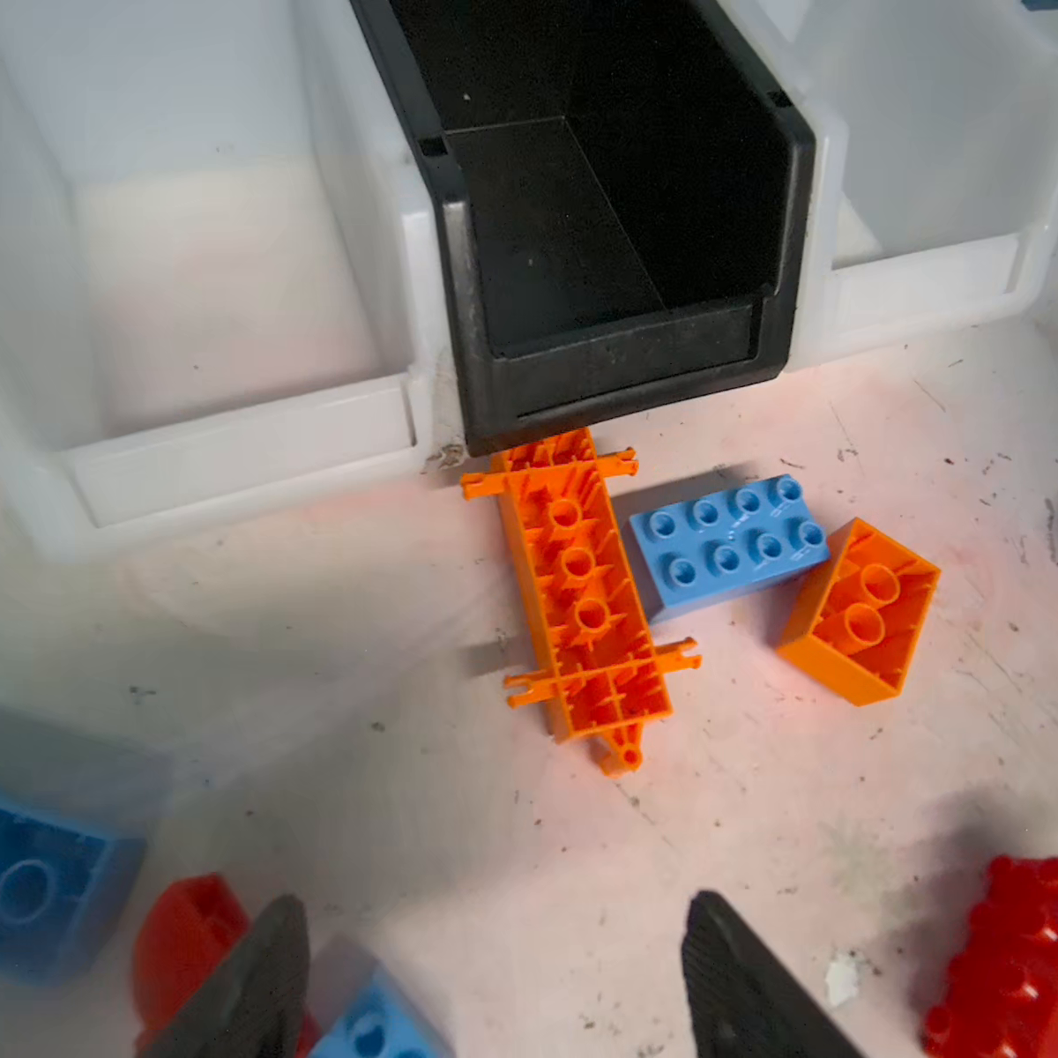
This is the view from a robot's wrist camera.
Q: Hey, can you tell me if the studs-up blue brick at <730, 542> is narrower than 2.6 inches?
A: Yes.
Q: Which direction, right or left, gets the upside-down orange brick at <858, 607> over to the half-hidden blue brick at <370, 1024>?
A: left
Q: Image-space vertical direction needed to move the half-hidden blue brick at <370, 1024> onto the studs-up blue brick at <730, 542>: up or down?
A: up
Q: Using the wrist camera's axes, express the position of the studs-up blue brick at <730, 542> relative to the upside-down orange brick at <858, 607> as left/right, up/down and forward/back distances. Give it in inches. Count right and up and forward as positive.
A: [-1.5, +0.8, +0.2]
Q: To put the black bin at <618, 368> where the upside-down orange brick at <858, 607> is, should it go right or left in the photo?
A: right
